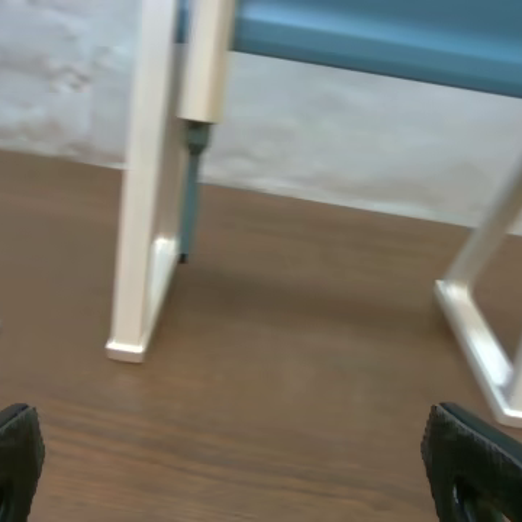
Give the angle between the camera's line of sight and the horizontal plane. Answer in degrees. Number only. 31
